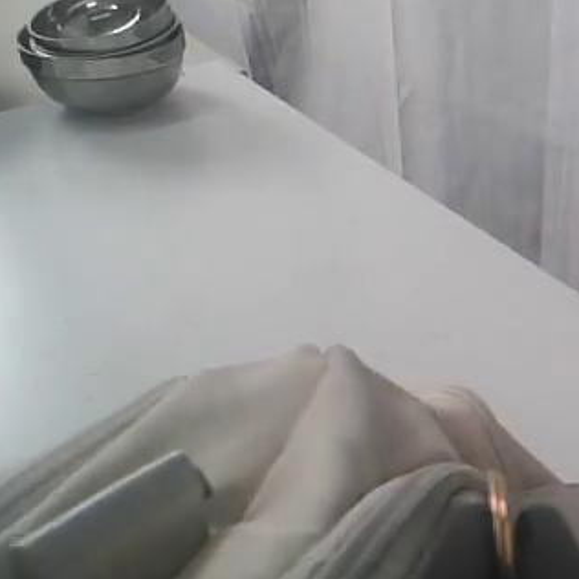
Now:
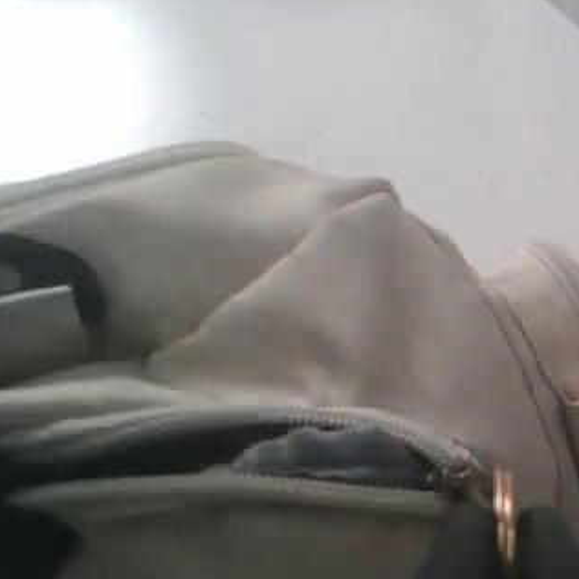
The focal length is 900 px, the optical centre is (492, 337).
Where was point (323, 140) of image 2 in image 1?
[211, 327]
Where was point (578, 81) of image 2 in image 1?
[454, 249]
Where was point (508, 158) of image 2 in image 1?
[400, 326]
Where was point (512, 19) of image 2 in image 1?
[382, 198]
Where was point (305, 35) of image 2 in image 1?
[178, 229]
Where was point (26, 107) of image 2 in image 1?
out of view
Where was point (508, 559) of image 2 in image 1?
on the gripper
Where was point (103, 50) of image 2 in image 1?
out of view
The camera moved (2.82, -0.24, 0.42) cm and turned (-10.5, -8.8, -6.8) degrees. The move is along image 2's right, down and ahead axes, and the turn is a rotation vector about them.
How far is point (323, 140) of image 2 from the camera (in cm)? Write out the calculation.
Same point in image 1: (211, 327)
Lens distortion: small
With the camera's turn undone = (211, 327) rotated by (10.5, 8.8, 6.8) degrees = (365, 138)
Disparity in x = 365 - 323 = 42 px
Pixels from centre = 365 - 492 = -127 px
Depth = (focal length * move right - pixels from centre * move ahead) / disparity = (900 * 2.82 - (-127) * 0.42) / 42 = (2538 - (-53.34)) / 42 = 2591.34 / 42 = 61.7 cm
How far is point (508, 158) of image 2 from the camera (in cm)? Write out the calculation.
Same point in image 1: (400, 326)
Lens distortion: small
With the camera's turn undone = (400, 326) rotated by (10.5, 8.8, 6.8) degrees = (550, 156)
Disparity in x = 550 - 508 = 42 px
Pixels from centre = 550 - 492 = 58 px
Depth = (focal length * move right - pixels from centre * move ahead) / disparity = (900 * 2.82 - 58 * 0.42) / 42 = (2538 - 24.36) / 42 = 2513.64 / 42 = 59.8 cm
